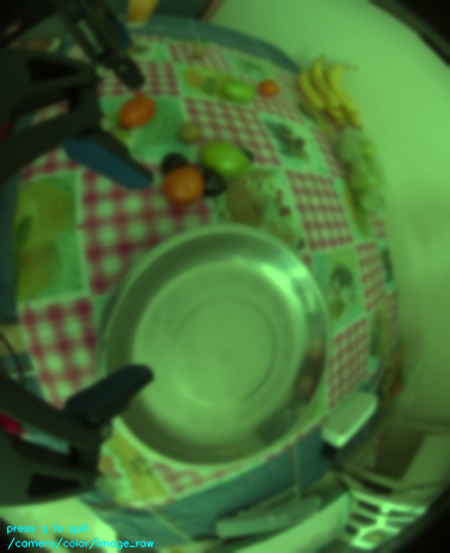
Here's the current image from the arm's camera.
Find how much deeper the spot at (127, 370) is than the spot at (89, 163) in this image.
Around 0.9 inches.
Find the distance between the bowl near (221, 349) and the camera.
Around 7.6 inches.
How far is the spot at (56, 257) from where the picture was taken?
Around 5.6 inches.
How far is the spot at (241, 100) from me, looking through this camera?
Around 9.5 inches.
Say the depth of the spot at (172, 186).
Around 6.6 inches.
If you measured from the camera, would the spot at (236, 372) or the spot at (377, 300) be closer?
The spot at (236, 372).
